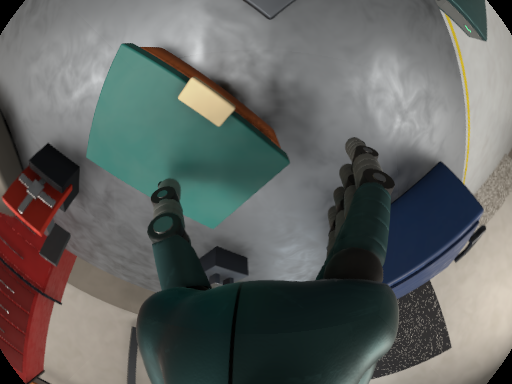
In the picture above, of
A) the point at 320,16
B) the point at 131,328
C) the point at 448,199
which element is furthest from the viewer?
the point at 131,328

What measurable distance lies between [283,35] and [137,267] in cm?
67.0

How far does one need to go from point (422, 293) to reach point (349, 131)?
444.4 cm

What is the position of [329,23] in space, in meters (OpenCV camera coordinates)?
(0.080, -0.184, 0.124)

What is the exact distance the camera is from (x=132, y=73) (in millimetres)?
96

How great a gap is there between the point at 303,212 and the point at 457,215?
32.3 cm

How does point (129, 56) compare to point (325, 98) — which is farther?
point (325, 98)

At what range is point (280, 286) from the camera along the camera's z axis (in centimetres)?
3.7

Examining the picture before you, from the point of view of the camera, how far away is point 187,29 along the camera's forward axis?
4.90 inches

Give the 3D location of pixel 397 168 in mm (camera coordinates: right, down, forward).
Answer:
(264, -44, 264)

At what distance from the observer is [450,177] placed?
8.58 inches

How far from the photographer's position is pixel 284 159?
0.529 ft

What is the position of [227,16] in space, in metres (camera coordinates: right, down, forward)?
(-0.029, -0.178, 0.120)

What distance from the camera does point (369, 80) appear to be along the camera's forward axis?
167mm

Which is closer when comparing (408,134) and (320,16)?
(320,16)

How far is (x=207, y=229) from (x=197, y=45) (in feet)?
0.992

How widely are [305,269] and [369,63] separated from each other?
52.8cm

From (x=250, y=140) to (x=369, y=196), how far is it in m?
0.108

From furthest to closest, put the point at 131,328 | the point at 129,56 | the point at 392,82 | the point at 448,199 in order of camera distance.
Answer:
the point at 131,328
the point at 448,199
the point at 392,82
the point at 129,56

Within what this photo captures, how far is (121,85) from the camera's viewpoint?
0.100 meters

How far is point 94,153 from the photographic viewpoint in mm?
135

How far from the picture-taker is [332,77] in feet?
0.555

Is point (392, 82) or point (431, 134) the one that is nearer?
point (392, 82)
